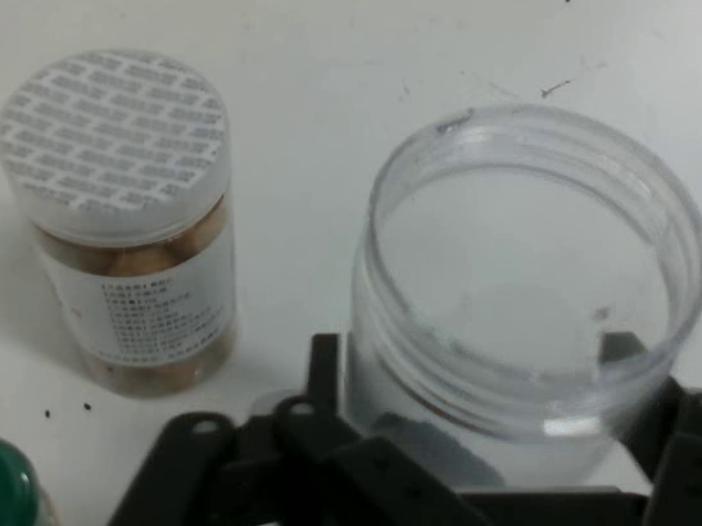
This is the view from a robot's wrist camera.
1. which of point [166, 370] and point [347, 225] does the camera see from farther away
point [347, 225]
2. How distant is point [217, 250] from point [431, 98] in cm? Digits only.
19.8
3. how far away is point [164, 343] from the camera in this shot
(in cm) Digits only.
26.7
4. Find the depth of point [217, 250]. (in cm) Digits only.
24.9
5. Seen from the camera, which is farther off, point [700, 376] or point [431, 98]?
point [431, 98]
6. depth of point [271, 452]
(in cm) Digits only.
13.7
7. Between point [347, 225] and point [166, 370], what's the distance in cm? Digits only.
11.4
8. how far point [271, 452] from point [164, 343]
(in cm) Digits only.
13.9
